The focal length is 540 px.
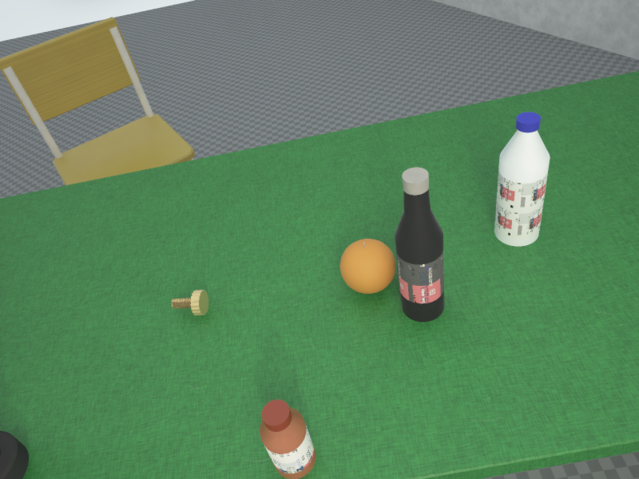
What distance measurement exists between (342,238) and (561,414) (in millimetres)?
421

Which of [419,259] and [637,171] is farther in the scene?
[637,171]

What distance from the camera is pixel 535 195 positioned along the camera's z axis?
757 millimetres

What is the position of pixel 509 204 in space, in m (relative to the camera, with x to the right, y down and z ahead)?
(0.273, -0.050, 0.778)

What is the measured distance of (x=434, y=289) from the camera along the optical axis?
0.708 metres

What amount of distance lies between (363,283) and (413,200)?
0.180 meters

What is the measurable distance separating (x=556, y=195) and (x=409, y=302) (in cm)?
35.0

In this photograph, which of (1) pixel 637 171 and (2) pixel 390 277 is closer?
(2) pixel 390 277

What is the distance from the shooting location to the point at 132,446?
0.684 meters

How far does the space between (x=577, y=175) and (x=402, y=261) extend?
1.408 feet

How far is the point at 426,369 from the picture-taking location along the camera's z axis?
695 mm

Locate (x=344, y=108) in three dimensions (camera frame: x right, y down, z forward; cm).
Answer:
(13.4, -69.4, 287.7)

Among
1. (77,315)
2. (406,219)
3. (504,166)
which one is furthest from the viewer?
(77,315)

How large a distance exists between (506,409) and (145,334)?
1.699 ft

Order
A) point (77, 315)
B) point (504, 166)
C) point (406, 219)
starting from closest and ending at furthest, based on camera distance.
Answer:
point (406, 219) → point (504, 166) → point (77, 315)

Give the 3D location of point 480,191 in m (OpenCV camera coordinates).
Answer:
(0.277, -0.083, 0.930)

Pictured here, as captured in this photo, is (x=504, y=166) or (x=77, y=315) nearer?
(x=504, y=166)

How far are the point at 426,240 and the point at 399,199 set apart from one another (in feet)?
1.003

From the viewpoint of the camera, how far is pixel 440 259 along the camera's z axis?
2.235ft

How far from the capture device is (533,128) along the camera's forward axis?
70.4 centimetres

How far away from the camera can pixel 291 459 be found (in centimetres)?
58.8

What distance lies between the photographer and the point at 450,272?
80.7 centimetres

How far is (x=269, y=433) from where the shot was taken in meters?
0.570
